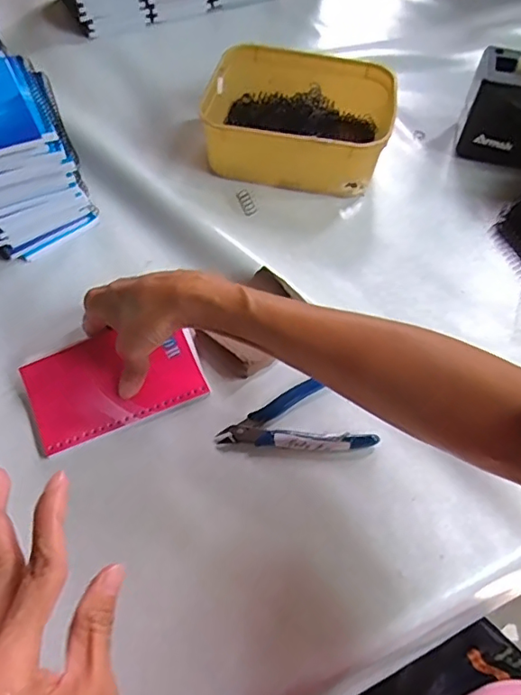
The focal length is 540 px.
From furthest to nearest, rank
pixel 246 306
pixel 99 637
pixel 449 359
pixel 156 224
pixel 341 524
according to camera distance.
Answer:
pixel 156 224
pixel 341 524
pixel 246 306
pixel 449 359
pixel 99 637

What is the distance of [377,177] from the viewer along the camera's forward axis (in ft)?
2.029

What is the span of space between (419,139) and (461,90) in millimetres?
140

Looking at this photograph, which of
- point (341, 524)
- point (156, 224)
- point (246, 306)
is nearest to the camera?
point (246, 306)

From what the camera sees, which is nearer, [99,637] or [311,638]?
[99,637]

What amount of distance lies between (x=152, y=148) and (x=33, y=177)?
17.3cm

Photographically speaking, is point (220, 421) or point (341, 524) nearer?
point (341, 524)

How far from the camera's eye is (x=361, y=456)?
41.0cm

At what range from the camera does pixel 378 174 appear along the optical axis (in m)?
0.619

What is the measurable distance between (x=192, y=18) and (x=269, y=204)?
17.46 inches

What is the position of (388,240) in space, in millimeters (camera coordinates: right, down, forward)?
(132, -110, 559)

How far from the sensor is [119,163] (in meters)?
0.589

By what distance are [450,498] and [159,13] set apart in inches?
30.02

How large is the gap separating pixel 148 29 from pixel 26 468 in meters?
0.674

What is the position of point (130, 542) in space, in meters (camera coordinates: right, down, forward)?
(-0.089, 0.133, 0.371)

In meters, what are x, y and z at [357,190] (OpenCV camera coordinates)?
(0.104, -0.167, 0.580)

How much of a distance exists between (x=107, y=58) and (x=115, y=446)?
58.2cm

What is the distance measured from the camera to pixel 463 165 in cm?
63.3

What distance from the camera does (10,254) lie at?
51.5 cm

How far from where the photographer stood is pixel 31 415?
1.387ft

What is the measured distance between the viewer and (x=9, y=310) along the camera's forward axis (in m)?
0.487

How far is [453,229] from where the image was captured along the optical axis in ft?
1.875

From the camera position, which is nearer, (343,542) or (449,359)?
(449,359)
